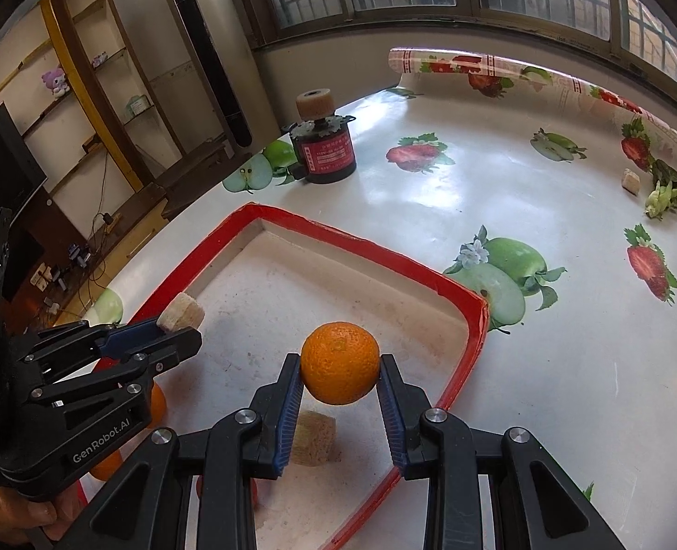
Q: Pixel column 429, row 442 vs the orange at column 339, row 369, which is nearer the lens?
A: Pixel column 429, row 442.
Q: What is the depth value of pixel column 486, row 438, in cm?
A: 7 cm.
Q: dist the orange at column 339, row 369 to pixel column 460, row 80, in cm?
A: 48 cm.
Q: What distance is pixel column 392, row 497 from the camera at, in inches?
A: 4 in.
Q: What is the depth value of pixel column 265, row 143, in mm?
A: 1773 mm.
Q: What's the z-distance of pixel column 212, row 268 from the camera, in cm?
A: 22 cm.
